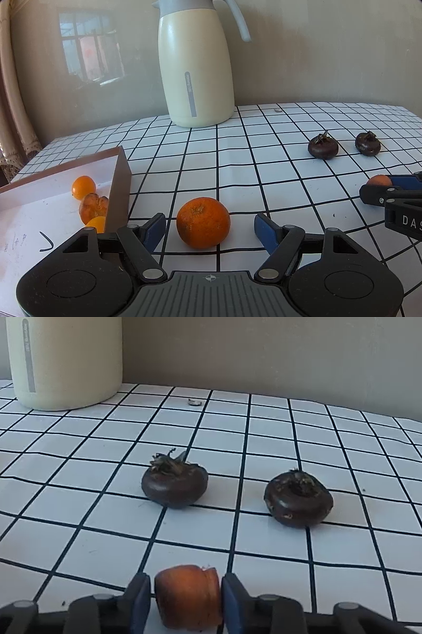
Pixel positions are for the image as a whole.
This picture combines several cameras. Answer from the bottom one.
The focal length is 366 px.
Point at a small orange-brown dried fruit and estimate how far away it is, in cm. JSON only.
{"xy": [187, 596], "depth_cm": 13.4}
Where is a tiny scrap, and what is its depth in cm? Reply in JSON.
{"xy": [193, 402], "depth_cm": 39.9}
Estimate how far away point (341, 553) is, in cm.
20.8
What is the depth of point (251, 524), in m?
0.230
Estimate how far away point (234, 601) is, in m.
0.112
